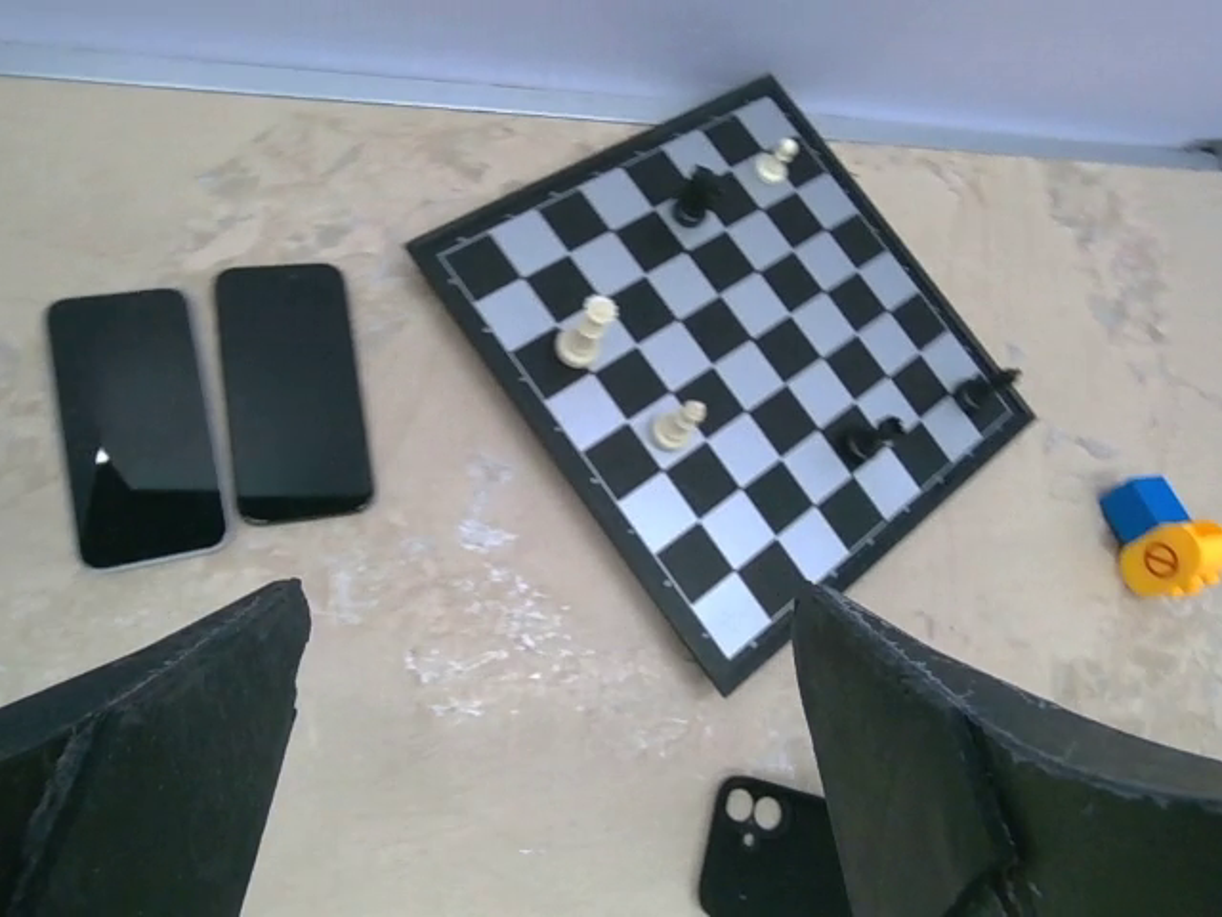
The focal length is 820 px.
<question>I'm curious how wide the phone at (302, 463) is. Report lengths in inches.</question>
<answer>2.7 inches</answer>
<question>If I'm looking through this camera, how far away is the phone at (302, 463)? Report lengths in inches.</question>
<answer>17.1 inches</answer>
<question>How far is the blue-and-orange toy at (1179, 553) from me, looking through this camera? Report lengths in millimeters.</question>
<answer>541 millimeters</answer>
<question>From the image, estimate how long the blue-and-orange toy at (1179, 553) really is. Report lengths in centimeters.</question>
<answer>8.2 centimeters</answer>
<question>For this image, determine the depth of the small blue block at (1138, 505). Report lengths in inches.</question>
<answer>22.3 inches</answer>
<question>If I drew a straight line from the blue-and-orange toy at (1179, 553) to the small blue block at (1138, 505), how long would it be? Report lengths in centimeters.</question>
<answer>4.1 centimeters</answer>
